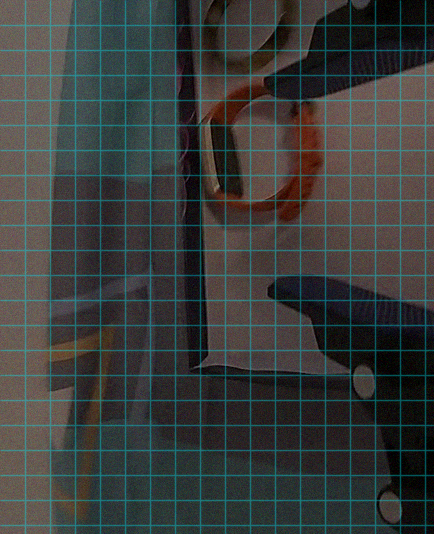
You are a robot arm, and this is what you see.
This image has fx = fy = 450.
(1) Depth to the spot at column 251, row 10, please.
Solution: 230 millimeters.
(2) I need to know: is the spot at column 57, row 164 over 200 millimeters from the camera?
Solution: Yes.
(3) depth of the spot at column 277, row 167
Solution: 221 millimeters.
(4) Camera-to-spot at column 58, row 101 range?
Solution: 281 millimeters.
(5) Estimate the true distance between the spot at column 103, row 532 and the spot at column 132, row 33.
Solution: 374 millimeters.
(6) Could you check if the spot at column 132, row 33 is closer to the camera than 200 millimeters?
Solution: No.
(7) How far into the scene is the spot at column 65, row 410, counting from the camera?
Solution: 268 millimeters.
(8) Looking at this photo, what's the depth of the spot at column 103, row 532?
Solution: 277 millimeters.
